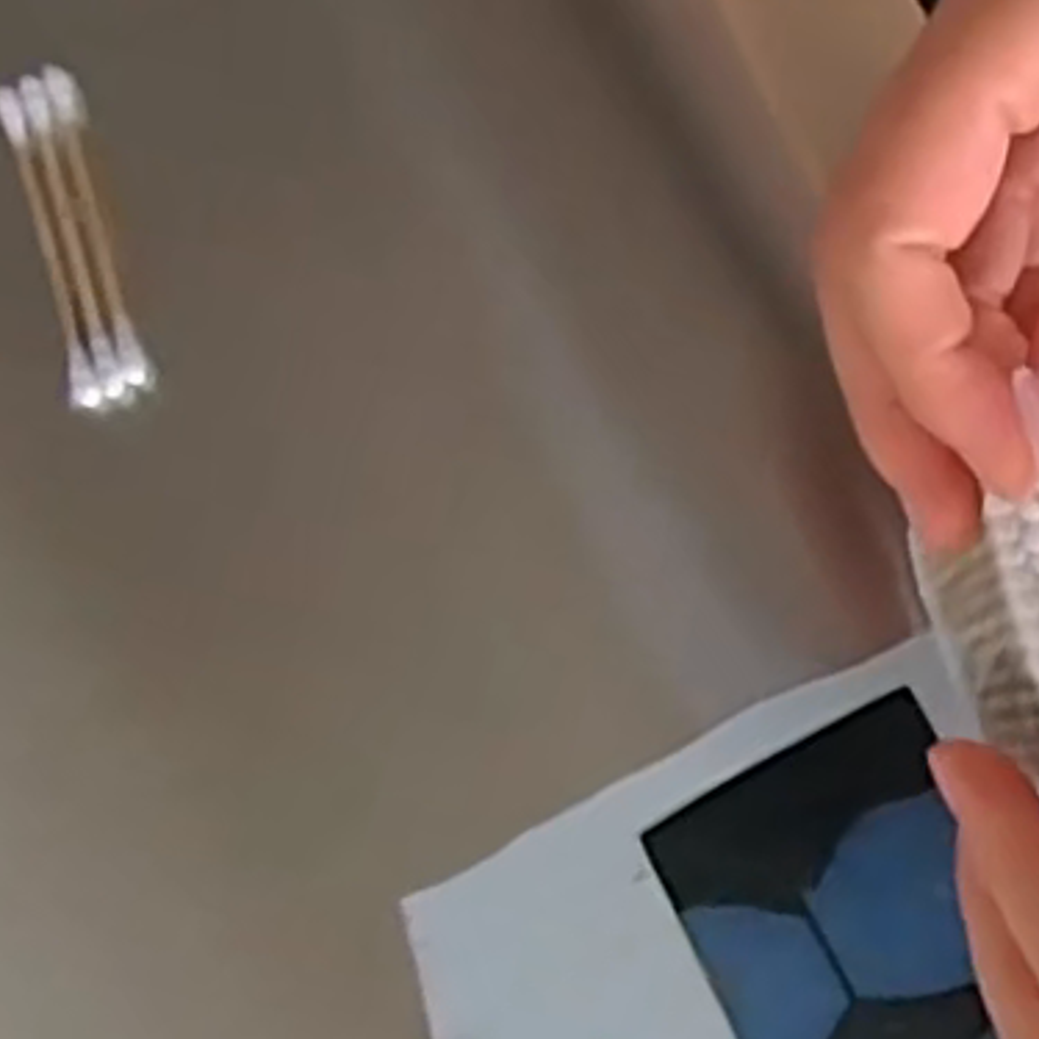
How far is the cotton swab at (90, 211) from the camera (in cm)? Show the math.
Opposite edges: (55, 66), (139, 395)
True size ≈ 7.1 cm
Size in pixels = √((139 − 55)² + (395 − 66)²) = 340 px
Focal length ≈ 1630 px
Depth = focal length × true size ÷ size in pixels = 1630 × 7.1 ÷ 340 = 34.0 cm
